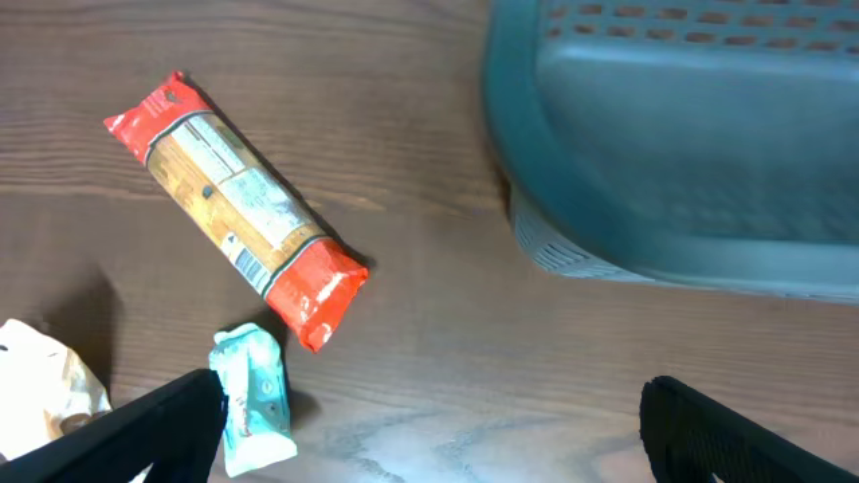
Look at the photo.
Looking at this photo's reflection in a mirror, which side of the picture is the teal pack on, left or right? right
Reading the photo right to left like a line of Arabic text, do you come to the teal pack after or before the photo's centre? after
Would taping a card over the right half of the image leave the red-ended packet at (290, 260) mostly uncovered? yes
